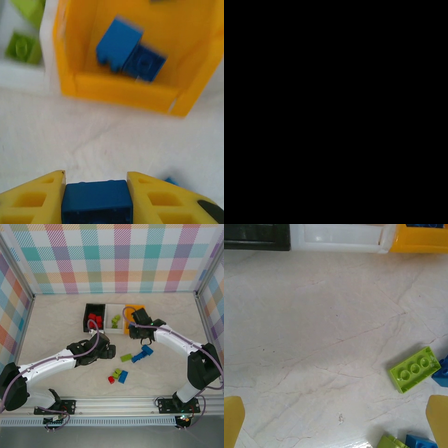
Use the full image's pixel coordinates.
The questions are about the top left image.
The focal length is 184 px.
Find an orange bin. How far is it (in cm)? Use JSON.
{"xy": [124, 91], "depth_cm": 16.4}
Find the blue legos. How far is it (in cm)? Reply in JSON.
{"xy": [129, 51], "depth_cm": 17.3}
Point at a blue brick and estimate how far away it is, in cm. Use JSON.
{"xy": [97, 201], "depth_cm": 7.6}
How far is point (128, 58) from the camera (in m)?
0.177
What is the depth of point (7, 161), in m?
0.220
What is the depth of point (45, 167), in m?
0.212
